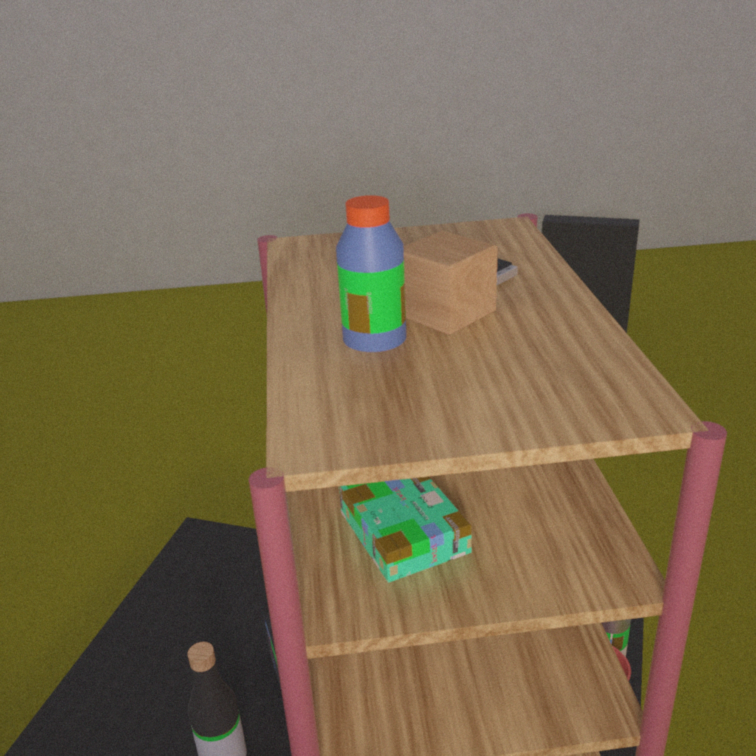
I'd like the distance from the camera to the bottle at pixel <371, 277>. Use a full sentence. The distance from the camera to the bottle at pixel <371, 277> comes out to 56.9 cm.
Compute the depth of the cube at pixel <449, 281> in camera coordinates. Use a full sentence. In this image, the depth of the cube at pixel <449, 281> is roughly 59.2 cm.
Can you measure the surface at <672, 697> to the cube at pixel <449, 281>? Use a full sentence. A straight line from the surface at <672, 697> to the cube at pixel <449, 281> would be 34.1 cm long.
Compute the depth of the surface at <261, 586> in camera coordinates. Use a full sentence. Seen from the camera, the surface at <261, 586> lies at a depth of 139.3 cm.
